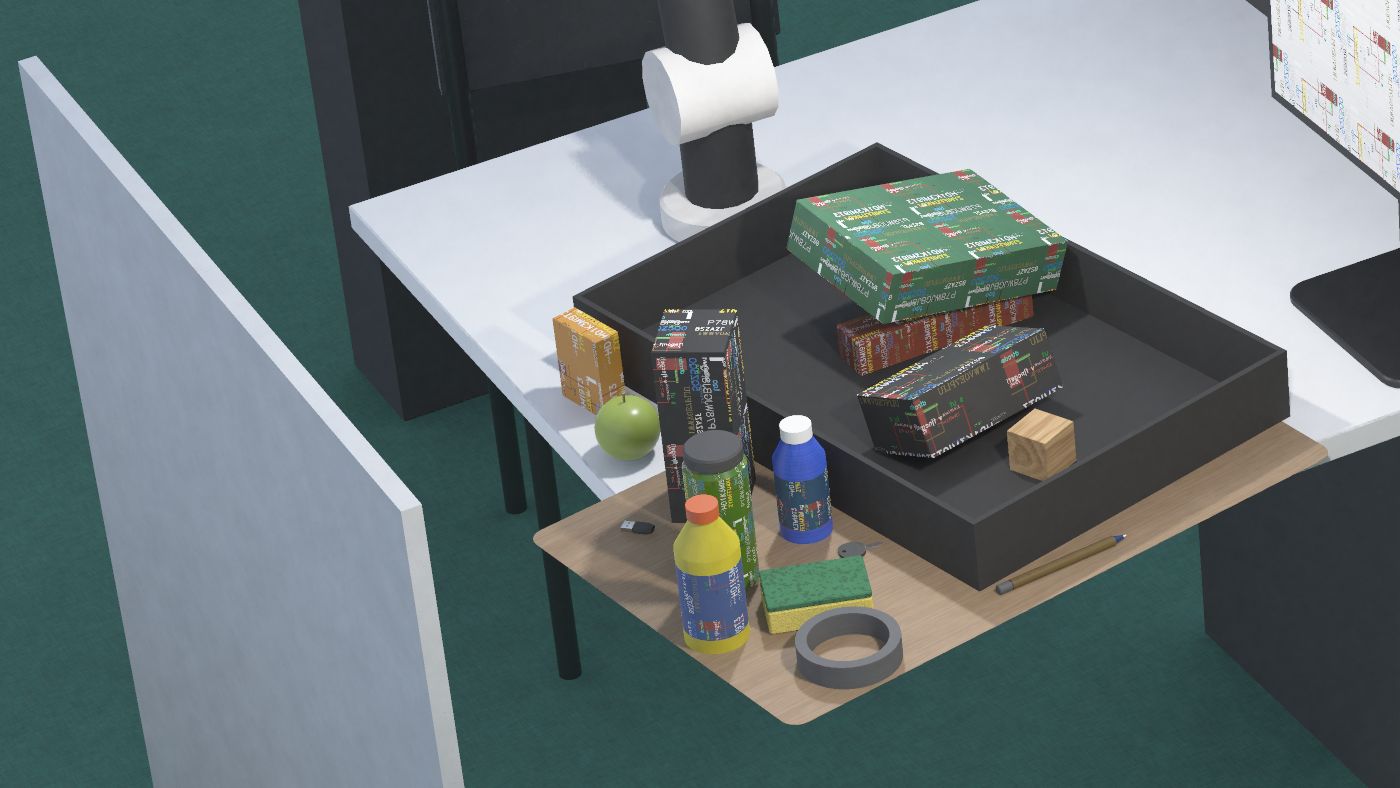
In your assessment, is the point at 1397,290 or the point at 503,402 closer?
the point at 1397,290

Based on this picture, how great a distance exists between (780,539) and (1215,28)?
103.4 centimetres

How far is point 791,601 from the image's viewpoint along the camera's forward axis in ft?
17.165

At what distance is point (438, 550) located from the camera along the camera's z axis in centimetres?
713.4

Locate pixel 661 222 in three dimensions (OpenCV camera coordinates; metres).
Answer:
(-0.040, -0.178, 5.895)

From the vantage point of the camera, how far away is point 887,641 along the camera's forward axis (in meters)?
5.209

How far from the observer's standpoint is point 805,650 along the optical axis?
517.6cm

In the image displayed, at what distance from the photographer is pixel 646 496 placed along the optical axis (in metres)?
5.462

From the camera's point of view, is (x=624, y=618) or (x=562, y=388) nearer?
(x=562, y=388)

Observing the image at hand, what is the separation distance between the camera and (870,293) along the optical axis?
18.093 ft

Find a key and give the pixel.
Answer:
(856, 549)

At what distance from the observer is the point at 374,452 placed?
16.608ft

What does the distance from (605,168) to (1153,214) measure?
596 mm

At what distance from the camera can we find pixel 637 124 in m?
6.073

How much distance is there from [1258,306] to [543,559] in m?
1.391

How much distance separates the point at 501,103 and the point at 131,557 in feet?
4.617

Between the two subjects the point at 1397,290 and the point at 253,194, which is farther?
the point at 253,194

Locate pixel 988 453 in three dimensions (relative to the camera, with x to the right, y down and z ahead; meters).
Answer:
(0.277, 0.057, 5.460)

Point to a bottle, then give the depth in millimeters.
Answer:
(710,580), 5184 millimeters
